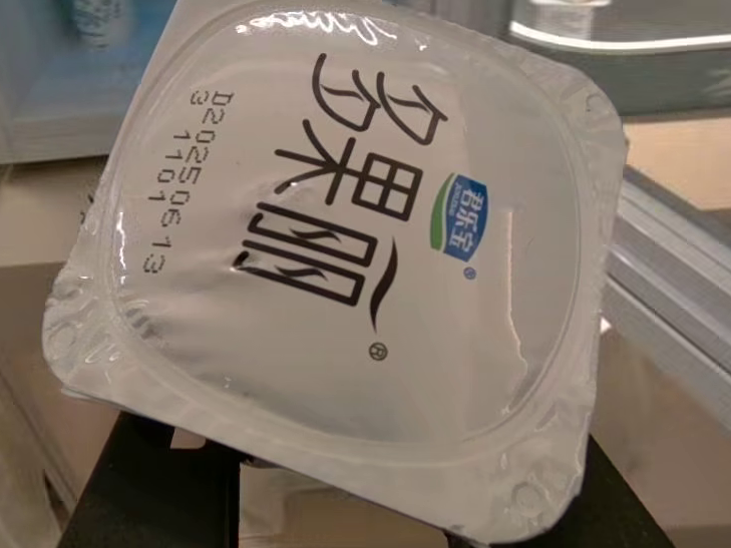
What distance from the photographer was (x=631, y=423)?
82.2 cm

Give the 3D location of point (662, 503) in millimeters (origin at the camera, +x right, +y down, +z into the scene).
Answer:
(359, 283, 853)

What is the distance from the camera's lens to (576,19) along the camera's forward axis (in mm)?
597

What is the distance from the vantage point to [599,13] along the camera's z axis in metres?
0.596

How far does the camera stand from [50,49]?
554mm

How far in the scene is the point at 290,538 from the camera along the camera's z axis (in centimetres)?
80.5

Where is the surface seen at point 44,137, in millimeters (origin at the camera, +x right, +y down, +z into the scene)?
(-260, -111, 502)

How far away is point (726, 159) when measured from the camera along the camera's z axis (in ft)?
1.733

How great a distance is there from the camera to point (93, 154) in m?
0.517

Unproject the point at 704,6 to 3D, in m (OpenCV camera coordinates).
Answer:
(0.349, -0.279, 0.742)

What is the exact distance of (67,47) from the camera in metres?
0.572

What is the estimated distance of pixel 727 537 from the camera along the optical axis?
2.853ft
